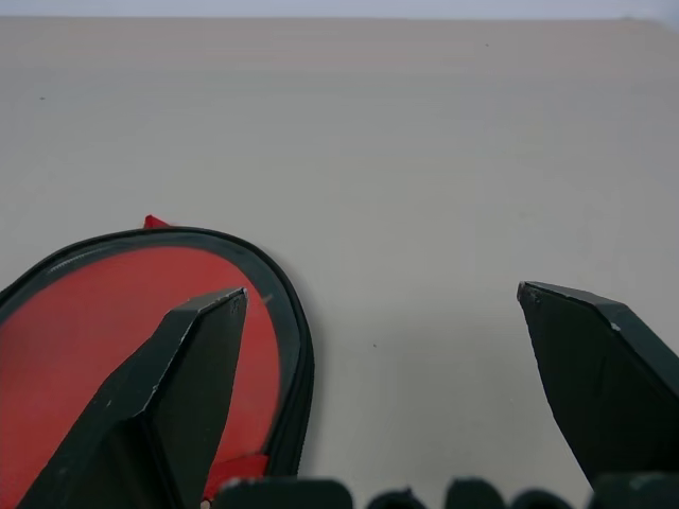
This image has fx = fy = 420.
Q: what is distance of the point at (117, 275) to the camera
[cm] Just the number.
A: 22.3
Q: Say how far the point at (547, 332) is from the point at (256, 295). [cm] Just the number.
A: 14.0
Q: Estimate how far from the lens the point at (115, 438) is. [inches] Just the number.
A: 2.2
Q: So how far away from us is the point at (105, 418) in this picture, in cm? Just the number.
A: 5.7
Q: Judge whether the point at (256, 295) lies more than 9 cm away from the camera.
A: yes
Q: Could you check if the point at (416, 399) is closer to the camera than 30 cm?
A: yes
